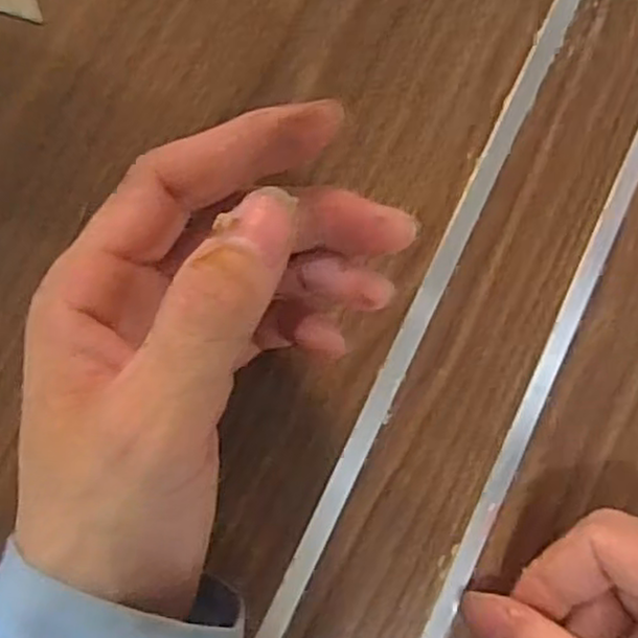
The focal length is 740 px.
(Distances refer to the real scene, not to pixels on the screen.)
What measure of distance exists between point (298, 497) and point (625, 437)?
0.398ft

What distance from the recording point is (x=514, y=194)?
291 millimetres

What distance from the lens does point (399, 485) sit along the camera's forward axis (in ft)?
0.854

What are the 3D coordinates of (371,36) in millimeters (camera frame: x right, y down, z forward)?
(17, -105, 287)

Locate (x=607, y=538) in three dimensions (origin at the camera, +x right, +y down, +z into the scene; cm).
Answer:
(8.4, 6.6, 23.9)

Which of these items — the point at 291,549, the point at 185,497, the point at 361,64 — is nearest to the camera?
the point at 185,497

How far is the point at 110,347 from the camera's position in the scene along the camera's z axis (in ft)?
0.581

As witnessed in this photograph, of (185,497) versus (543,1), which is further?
(543,1)

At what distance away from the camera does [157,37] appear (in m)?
0.268

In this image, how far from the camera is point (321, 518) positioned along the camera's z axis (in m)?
0.252

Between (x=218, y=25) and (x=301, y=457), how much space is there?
159mm

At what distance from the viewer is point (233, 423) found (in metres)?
0.252

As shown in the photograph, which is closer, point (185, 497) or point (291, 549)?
point (185, 497)

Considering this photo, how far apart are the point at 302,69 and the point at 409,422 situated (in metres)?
0.133

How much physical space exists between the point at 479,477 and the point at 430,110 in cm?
13.4

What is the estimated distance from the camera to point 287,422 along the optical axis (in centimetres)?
25.6

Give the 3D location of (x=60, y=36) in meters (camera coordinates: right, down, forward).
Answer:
(-0.093, -0.100, 0.255)

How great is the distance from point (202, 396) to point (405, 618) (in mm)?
136

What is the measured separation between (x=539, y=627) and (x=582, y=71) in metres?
0.203

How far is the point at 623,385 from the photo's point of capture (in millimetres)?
288

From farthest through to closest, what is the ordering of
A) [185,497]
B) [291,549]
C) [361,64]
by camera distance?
[361,64]
[291,549]
[185,497]

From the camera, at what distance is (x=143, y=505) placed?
0.514 ft
